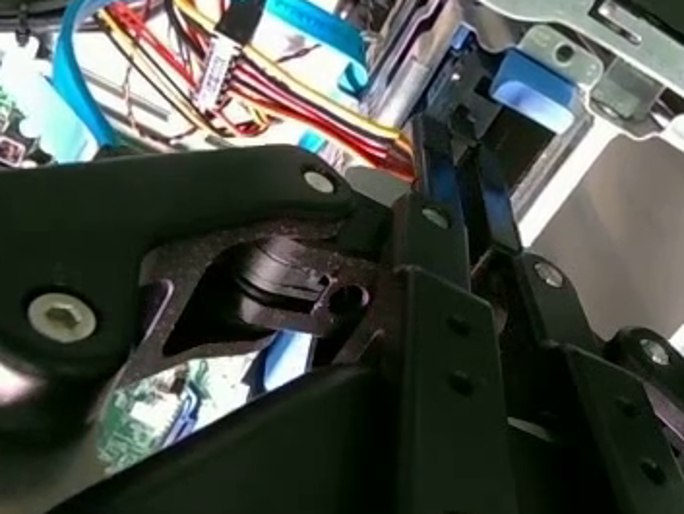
length estimate for the blue rail ... 16 millimeters
the blue rail - width ... 10 millimeters
the blue rail z distance from camera ... 147 millimeters
